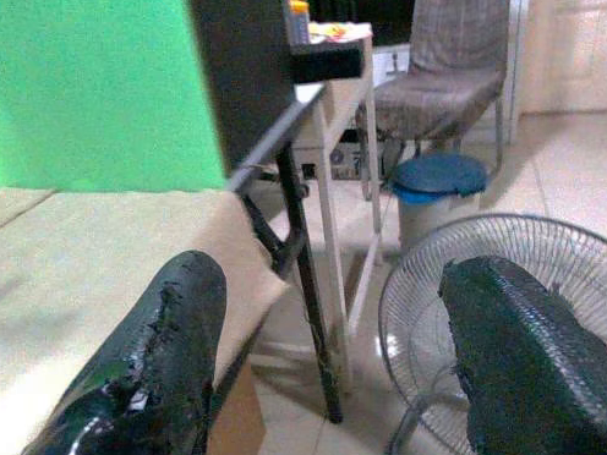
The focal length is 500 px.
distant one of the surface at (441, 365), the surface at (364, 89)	surface at (364, 89)
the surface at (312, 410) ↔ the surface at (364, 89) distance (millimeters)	662
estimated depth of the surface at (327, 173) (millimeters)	830
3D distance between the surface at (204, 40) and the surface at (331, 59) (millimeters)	388
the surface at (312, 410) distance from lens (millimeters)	981
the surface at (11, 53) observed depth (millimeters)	458
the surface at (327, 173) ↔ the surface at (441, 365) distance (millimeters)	351
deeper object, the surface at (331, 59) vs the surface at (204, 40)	surface at (331, 59)
